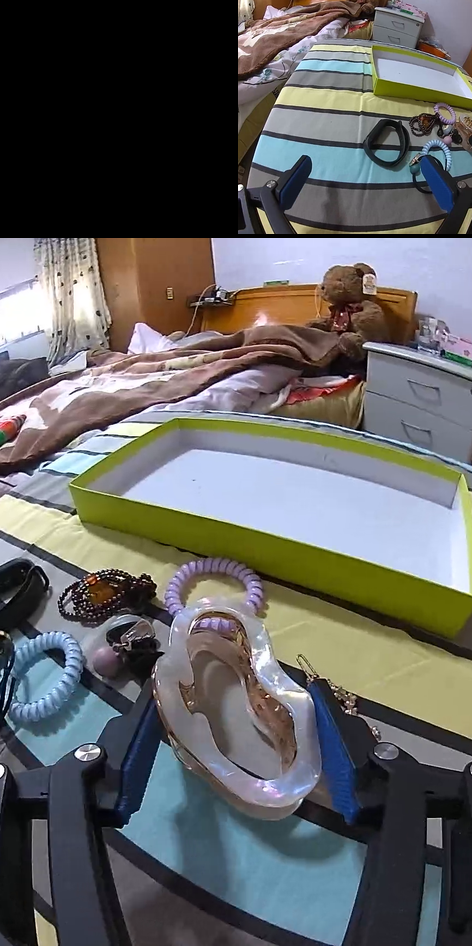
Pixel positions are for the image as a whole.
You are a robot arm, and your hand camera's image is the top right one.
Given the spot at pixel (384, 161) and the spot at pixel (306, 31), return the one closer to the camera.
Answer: That's the spot at pixel (384, 161).
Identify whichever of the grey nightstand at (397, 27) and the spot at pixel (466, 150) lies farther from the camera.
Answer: The grey nightstand at (397, 27), by depth.
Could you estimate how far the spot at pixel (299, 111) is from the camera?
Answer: 19.1 cm or so.
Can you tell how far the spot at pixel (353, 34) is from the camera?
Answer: 80.4 cm or so.
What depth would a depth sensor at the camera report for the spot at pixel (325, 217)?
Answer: 10.7 cm, roughly.
